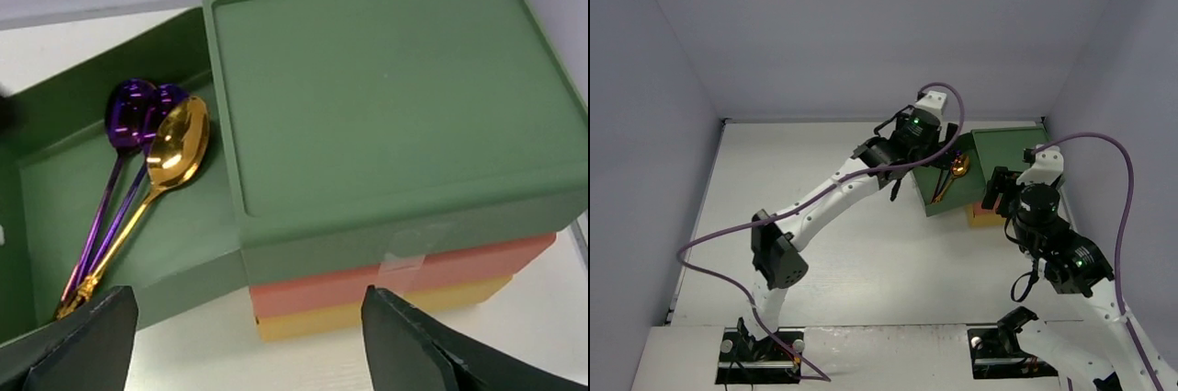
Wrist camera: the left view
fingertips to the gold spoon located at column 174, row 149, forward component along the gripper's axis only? 7.6 inches
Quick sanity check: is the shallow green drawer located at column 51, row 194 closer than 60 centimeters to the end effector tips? Yes
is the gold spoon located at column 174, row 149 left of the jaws Yes
